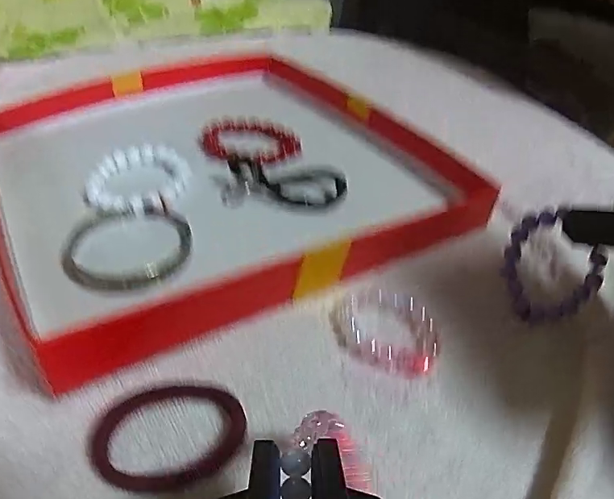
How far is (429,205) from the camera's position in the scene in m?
0.306

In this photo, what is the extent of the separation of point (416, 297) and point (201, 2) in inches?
27.04

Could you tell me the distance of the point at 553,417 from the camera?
0.189 metres

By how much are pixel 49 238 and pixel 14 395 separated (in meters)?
0.096

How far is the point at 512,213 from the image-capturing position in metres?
0.327

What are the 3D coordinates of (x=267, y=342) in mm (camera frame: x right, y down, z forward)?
(-17, 38, 203)

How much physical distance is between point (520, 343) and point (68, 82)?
0.483m

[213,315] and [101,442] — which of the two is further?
[213,315]

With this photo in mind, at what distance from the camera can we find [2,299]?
210 millimetres

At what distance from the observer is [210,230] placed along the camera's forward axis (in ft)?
0.833

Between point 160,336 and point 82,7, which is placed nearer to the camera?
point 160,336

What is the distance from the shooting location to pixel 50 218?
25.1 cm

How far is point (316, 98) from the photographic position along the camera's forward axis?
15.98 inches

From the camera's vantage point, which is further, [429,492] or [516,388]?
[516,388]

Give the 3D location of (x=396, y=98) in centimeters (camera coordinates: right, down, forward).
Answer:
(9.0, -15.6, 48.6)

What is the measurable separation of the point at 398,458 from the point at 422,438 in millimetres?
14

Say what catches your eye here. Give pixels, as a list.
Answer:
- white bead bracelet (137,173)
- silver bangle (126,252)
- black cord (300,187)
- pale pink bead bracelet (385,330)
- multicolour bead bracelet (298,480)
- red bead bracelet (248,141)

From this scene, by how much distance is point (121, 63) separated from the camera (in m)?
0.513
